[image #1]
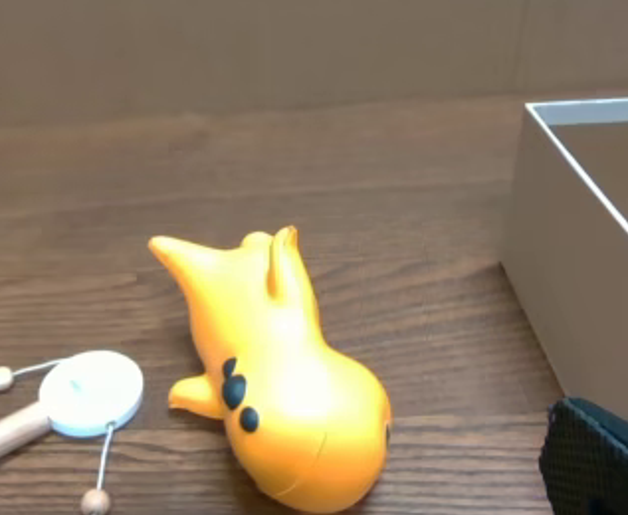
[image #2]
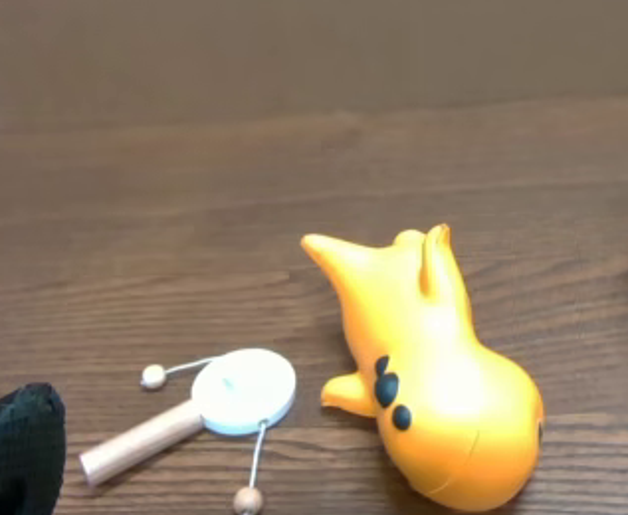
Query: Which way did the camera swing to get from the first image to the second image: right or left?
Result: Left.
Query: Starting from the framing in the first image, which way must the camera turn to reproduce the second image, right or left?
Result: Left.
